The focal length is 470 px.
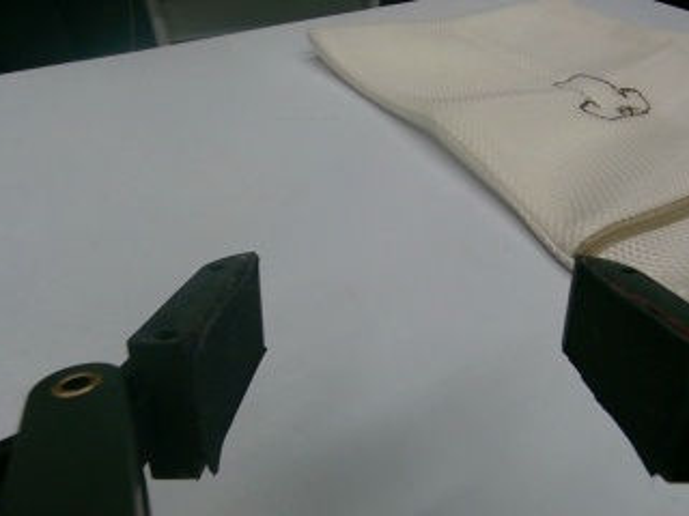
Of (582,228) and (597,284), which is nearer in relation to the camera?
(597,284)

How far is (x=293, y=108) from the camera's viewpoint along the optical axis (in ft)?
1.049

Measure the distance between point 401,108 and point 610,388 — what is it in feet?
0.842

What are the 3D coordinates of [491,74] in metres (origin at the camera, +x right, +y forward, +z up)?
(0.116, 0.360, 0.145)

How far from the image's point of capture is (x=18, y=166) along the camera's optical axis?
26.6cm

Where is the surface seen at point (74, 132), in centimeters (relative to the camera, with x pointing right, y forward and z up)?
(-16.5, 29.2, 7.7)

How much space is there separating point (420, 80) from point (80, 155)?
0.234 m

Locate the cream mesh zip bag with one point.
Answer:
[668, 138]

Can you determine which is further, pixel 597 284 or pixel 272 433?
pixel 272 433

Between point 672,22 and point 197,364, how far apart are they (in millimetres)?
608

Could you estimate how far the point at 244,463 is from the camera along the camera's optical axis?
15.3 cm

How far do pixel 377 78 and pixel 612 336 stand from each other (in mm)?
302

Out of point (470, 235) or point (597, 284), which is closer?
point (597, 284)

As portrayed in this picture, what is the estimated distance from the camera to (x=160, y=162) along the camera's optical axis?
0.887 feet

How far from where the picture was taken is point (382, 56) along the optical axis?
0.369m

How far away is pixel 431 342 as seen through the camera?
0.610 ft

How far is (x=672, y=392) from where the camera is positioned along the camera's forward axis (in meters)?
0.068

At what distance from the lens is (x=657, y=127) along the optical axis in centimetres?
30.0
